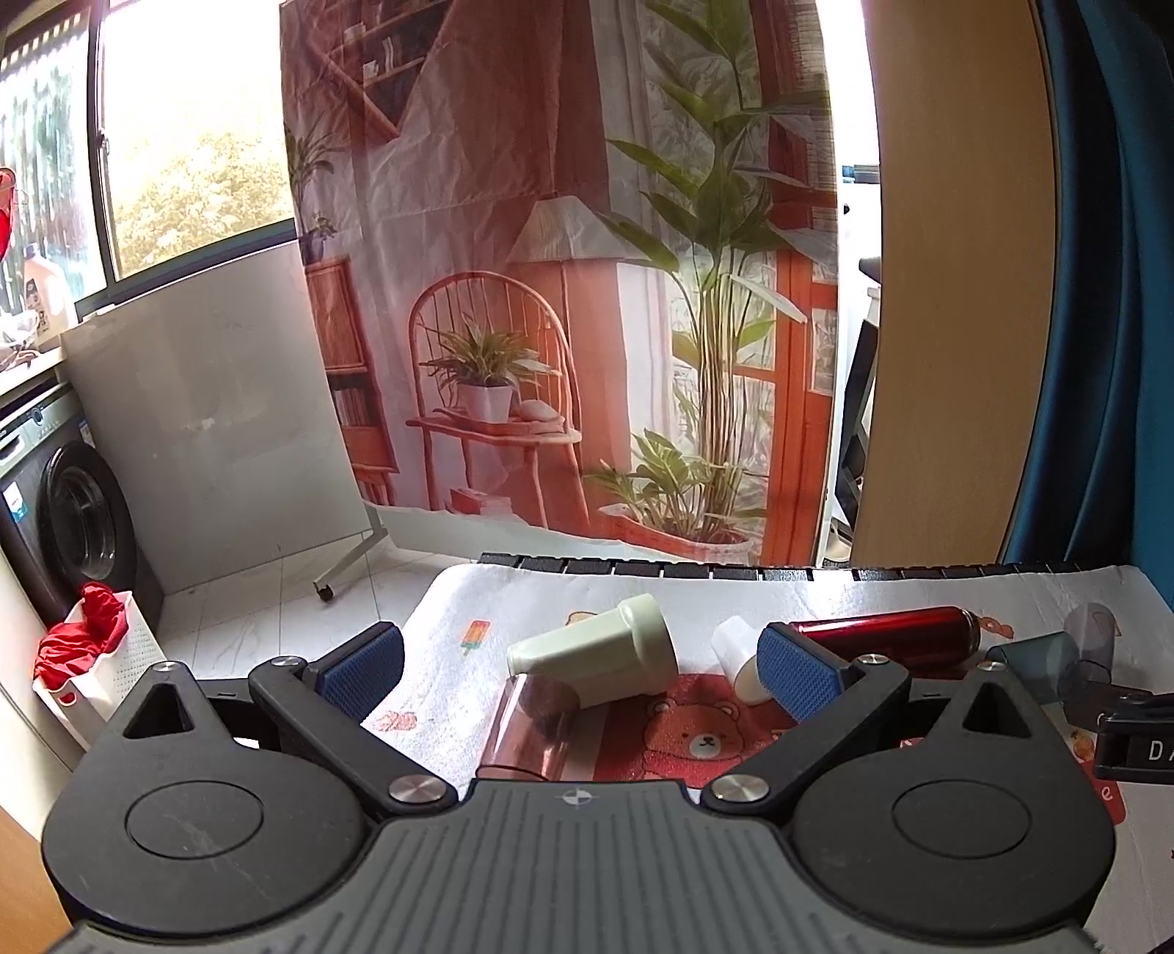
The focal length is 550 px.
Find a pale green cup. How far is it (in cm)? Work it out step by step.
Position in the image: (598, 653)
Endpoints: (577, 621), (609, 701)
Size in the image = sqrt((609 - 577)^2 + (701 - 621)^2) = 86 px
True size: about 7.4 cm
Depth = focal length * true size / size in the image = 550 * 7.4 / 86 = 47.3 cm
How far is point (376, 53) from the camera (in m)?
0.815
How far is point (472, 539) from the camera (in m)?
1.397
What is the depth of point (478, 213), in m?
0.944
